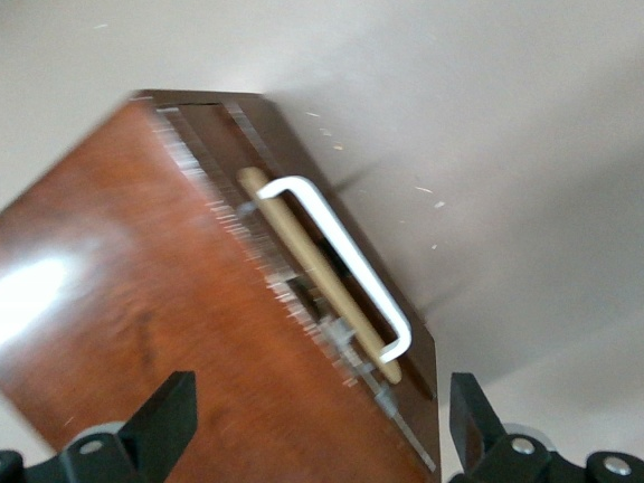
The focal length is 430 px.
How far past the fingertips, in the pointing direction, is the white handle at (297, 186) in m? 0.16
how much do we translate the arm in the plane at right angles to the fingers to target the white handle at (297, 186)
[m] Use signs: + is left and down. [+0.03, -0.07]
